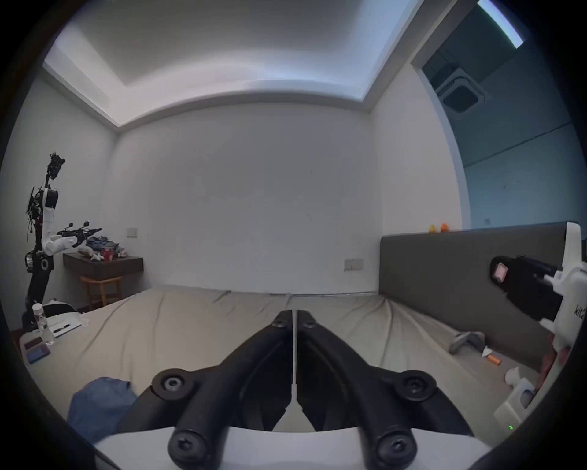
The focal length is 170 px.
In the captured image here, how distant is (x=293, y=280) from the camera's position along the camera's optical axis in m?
1.389

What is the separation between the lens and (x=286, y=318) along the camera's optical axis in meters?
0.098

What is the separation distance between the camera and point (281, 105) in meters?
1.439

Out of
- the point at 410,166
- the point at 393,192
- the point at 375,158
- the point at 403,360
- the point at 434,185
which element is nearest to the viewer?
the point at 403,360

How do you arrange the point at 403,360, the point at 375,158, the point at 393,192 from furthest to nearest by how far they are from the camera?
the point at 375,158
the point at 393,192
the point at 403,360

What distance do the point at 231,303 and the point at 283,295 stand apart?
0.422 m

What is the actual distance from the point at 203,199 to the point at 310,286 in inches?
46.26

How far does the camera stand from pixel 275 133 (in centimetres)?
142.0

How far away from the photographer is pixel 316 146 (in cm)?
143.7

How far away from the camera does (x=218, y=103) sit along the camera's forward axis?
1357 mm

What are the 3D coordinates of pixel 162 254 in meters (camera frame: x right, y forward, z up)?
(-1.220, 1.319, -0.173)

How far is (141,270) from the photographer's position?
125.9 centimetres

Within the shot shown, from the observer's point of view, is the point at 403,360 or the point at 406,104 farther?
the point at 406,104

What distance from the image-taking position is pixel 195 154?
136.5 cm

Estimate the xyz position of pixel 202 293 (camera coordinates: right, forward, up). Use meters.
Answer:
(-0.719, 1.199, -0.456)

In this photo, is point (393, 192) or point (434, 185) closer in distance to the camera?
point (434, 185)

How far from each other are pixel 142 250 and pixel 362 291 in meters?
2.134

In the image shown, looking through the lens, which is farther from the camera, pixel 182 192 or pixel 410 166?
pixel 182 192

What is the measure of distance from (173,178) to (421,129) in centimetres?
208.1

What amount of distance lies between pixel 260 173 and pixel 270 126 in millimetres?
510

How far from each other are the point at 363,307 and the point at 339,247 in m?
0.547

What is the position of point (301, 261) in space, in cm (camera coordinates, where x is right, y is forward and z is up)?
(6.3, 139.7, -20.7)

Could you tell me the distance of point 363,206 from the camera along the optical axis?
1439 millimetres
